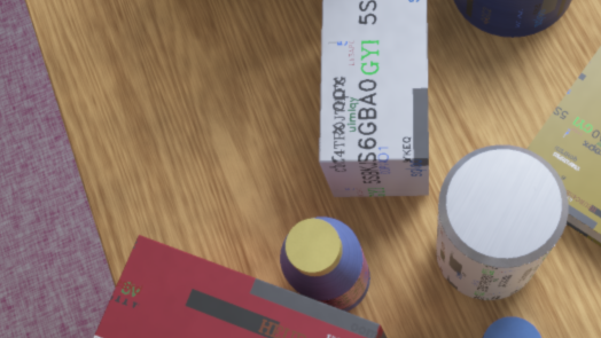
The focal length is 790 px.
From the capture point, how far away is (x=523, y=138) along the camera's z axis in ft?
1.759

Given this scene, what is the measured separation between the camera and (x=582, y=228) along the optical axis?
50.6 cm

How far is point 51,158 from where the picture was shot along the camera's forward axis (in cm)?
157.4

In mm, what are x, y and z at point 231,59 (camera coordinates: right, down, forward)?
(-51, -81, 589)

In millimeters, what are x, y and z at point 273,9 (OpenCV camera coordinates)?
(-20, -118, 596)

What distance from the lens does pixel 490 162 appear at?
1.343 ft

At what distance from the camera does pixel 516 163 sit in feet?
1.335

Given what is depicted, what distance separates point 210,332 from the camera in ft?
1.396

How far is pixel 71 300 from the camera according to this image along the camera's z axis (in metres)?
1.477

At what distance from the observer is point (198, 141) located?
573 millimetres

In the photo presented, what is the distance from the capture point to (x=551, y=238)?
0.393 meters
